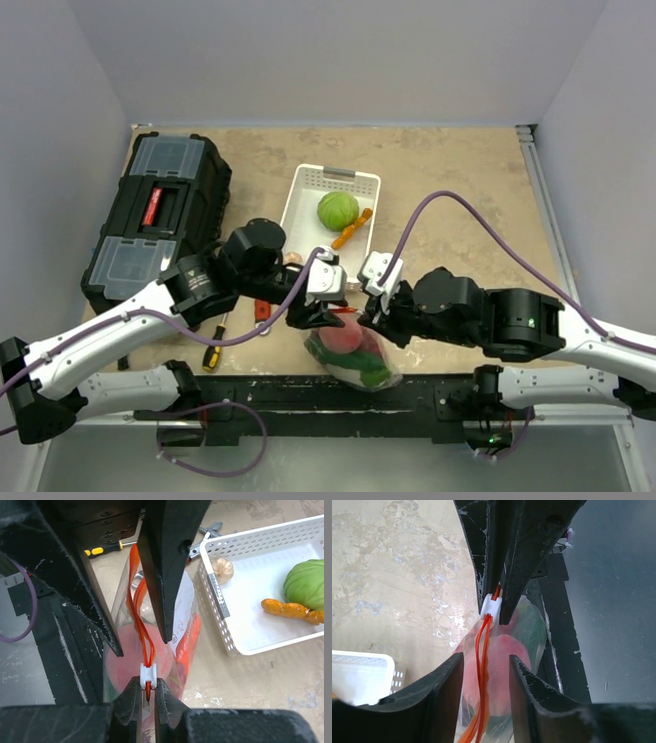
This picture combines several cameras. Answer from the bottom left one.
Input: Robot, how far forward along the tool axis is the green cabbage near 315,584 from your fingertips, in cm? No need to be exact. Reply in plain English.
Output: Ignoring sideways offset, the green cabbage near 315,584 is ahead of the fingertips along the tool axis by 23 cm.
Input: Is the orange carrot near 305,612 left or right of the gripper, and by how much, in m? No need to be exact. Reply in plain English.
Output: The TCP must translate sideways to align with the orange carrot near 305,612, by 0.27 m right.
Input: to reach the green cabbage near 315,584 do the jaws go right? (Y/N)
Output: Y
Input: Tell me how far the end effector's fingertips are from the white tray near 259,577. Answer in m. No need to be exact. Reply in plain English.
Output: The distance from the fingertips to the white tray near 259,577 is 0.41 m.
